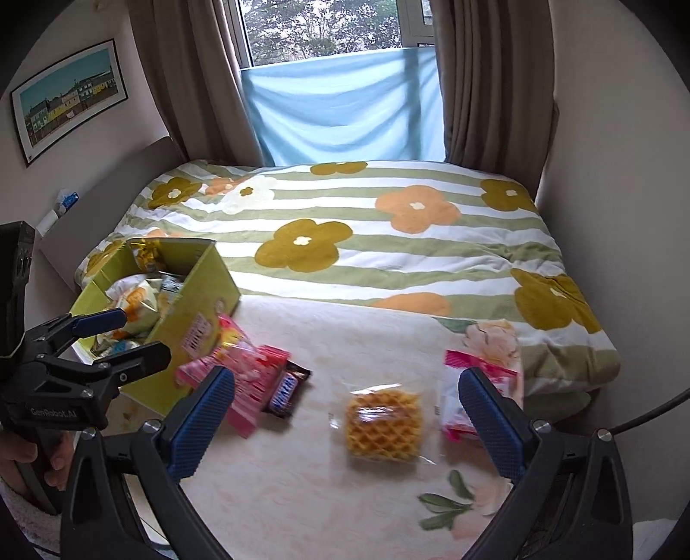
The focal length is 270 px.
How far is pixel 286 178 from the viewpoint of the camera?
3.626 feet

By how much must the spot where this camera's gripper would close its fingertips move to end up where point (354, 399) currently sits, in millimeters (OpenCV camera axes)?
(9, 83, 155)

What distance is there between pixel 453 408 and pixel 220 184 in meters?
1.432

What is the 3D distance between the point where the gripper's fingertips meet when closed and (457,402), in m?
0.199

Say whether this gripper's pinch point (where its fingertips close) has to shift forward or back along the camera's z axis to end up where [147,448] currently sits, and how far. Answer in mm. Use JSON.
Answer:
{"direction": "back", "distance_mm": 77}

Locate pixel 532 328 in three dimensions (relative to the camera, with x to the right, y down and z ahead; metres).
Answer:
(0.395, 0.072, 0.456)

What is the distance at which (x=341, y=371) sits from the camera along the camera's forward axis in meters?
0.332

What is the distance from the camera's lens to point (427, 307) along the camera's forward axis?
1.739 feet

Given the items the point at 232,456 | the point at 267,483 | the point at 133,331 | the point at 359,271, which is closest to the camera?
the point at 267,483

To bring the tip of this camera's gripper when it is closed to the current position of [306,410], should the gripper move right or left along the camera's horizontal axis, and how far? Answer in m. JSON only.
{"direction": "left", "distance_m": 0.049}

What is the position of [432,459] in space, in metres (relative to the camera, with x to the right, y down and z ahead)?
(0.097, 0.183, 0.240)

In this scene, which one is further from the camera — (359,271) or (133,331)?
(359,271)

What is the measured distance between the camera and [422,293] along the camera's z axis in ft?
1.891

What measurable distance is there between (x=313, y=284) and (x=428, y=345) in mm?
411

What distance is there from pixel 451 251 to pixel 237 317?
0.590 metres

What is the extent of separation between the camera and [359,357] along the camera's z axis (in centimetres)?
34.1

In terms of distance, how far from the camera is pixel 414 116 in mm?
1118

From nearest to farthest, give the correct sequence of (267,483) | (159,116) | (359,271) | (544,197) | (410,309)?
1. (267,483)
2. (410,309)
3. (359,271)
4. (544,197)
5. (159,116)

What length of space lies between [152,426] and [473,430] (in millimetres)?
278

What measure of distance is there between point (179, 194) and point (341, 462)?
4.641 feet

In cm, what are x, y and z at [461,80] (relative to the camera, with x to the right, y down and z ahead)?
(49.2, -90.6, 76.2)

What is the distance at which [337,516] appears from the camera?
0.210 metres

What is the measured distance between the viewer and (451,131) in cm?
98.5

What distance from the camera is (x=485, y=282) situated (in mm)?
572

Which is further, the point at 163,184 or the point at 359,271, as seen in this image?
the point at 163,184

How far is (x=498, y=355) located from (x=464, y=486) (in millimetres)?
175
